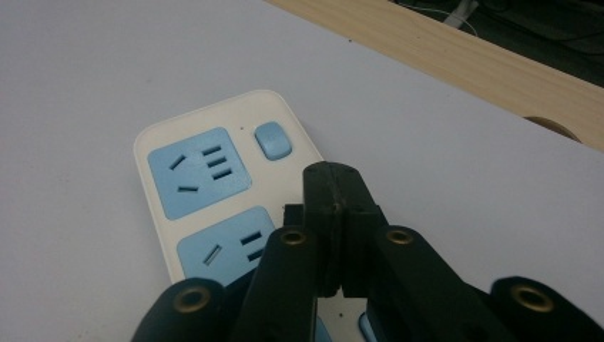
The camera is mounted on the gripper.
**Question:** What's the z-distance of the small rounded blue button located at (272, 140) from the camera in mm?
**Answer:** roughly 130 mm

**Question:** Does the strip located at (214, 193) appear closer to the camera than point (368, 260) in this picture? (yes/no)
**Answer:** no

**Question:** I need to know which of point (238, 215) and point (549, 262) is farther from the camera.
**Answer:** point (549, 262)

**Question:** Which is more close to camera, point (324, 163) or point (452, 197)?
**Answer:** point (324, 163)

**Question:** Does point (376, 109) lie beyond 80 mm of the camera? (yes/no)
**Answer:** yes

**Question:** Straight-line distance, the strip located at (214, 193) to the small rounded blue button located at (272, 140) in mm?
**Answer:** roughly 32 mm

**Question:** For this image, determine the depth of point (420, 91). Use mm.
**Answer:** roughly 194 mm

